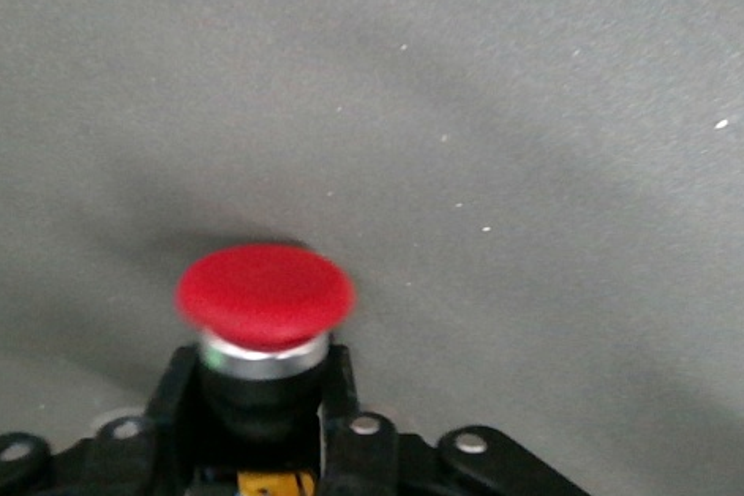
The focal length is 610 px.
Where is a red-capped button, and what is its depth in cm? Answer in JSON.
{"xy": [267, 297], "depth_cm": 13.2}
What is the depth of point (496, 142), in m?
0.144
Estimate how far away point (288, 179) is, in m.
0.147
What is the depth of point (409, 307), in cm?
15.5
